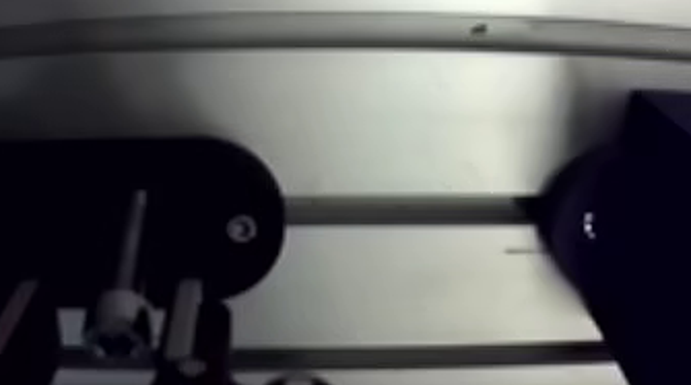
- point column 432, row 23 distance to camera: 203 mm
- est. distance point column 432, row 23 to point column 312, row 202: 59 mm
